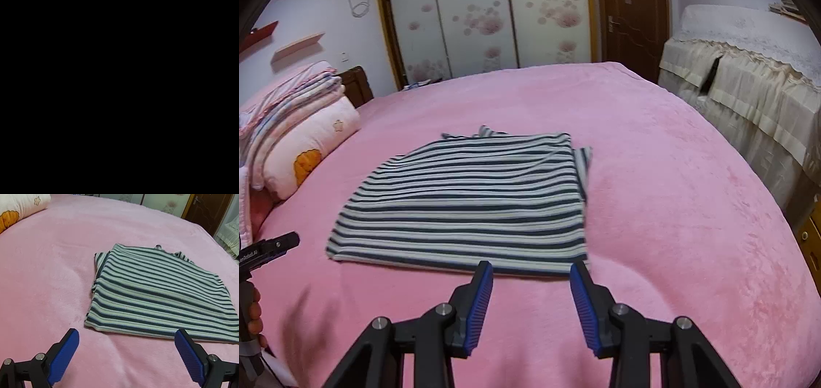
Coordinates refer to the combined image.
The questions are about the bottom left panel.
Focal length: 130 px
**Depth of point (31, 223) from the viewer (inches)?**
About 17.6 in.

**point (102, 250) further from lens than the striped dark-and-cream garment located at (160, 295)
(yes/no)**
Yes.

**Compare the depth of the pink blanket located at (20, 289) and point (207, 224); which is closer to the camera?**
the pink blanket located at (20, 289)

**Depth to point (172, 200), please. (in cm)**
Approximately 159.4 cm.

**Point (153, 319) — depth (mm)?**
Around 227 mm.

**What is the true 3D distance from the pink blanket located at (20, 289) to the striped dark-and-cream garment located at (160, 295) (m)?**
0.297 m

